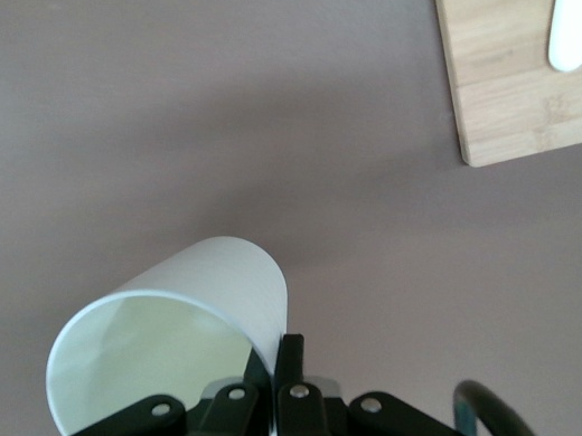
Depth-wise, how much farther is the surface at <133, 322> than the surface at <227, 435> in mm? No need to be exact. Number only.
81

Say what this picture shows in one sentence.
A black robotic gripper is at a white cup on a plain greyish surface, with part of a light wooden board in the upper right corner.

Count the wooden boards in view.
There is one wooden board.

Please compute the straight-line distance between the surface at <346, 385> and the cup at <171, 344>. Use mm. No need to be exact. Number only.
223

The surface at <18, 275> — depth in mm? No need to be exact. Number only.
357

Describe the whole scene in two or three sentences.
A white cup lies tilted with its open end facing the lower left, and the black jaws of a gripper are at its rim. The surface behind is a plain grey-brown with soft shadows. A pale wooden board with a white, rounded object on it is partly visible in the upper right, and a dark curved cable is at the bottom right.

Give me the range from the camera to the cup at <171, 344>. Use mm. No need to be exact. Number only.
193

